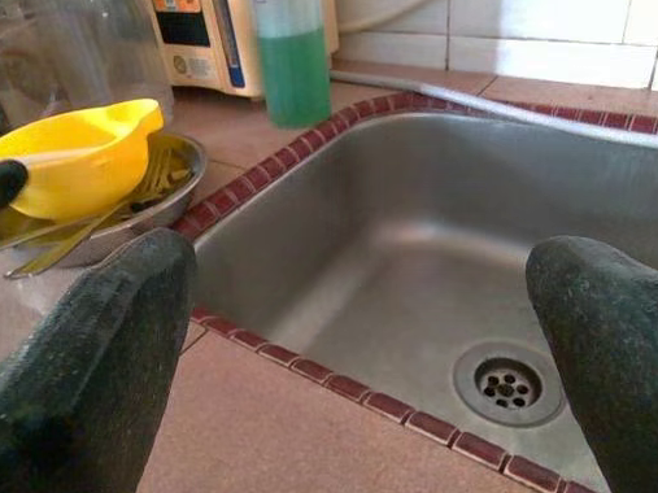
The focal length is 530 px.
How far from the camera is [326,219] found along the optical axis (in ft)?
1.58

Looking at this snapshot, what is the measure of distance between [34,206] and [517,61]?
441 mm

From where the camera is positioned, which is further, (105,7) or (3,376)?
(105,7)

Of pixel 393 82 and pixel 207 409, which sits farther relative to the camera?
pixel 393 82

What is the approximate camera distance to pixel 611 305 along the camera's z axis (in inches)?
2.95

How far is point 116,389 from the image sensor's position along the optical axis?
2.58 inches

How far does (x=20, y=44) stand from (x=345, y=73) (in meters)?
0.31

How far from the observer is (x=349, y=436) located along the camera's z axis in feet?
0.69

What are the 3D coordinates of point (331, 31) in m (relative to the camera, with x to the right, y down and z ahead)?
(0.003, -0.232, 0.553)

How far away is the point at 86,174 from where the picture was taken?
1.075 ft

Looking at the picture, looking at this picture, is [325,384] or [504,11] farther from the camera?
[504,11]

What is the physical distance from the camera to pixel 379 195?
0.52m

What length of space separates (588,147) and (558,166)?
0.096 feet

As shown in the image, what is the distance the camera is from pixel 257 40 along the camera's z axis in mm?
438

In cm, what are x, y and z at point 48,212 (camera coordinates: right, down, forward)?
(-18.2, -2.2, 33.3)

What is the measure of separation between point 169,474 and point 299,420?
0.05 m

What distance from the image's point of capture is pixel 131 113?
0.39m

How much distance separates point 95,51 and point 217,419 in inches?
14.77

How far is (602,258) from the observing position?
84mm

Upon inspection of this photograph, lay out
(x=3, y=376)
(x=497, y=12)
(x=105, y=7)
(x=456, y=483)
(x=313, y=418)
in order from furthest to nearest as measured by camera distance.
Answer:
(x=497, y=12), (x=105, y=7), (x=313, y=418), (x=456, y=483), (x=3, y=376)

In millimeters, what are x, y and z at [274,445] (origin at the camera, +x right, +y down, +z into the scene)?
(-22, 79, 211)

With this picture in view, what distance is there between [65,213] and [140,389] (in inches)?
11.99

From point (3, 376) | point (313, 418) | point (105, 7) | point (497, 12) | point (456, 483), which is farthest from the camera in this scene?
point (497, 12)
